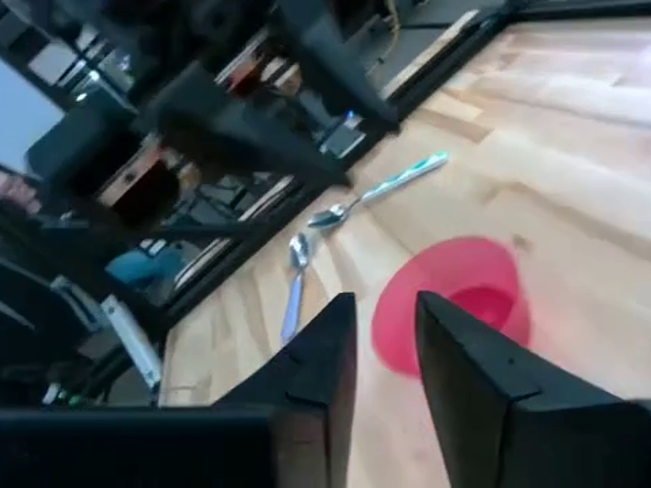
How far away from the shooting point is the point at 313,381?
65 mm

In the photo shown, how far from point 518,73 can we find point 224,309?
0.505 metres

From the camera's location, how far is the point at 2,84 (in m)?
2.841

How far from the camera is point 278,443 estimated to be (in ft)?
0.120

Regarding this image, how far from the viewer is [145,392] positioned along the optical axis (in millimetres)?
639

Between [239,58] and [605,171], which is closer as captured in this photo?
[239,58]

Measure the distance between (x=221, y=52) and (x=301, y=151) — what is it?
63 mm

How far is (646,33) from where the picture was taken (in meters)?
0.423

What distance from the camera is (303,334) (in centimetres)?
8.1

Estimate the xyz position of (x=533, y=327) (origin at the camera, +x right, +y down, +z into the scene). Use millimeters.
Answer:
(144, 58, 298)

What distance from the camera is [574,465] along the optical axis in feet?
0.143

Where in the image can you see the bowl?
[455,293]

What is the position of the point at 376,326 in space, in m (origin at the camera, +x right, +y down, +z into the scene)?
(0.040, 0.063, 0.341)

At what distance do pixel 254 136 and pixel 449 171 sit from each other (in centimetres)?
36.4

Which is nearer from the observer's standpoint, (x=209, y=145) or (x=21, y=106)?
(x=209, y=145)

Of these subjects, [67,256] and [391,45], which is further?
[391,45]

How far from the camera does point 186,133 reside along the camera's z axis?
0.182m

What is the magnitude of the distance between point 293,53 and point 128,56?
0.236 feet
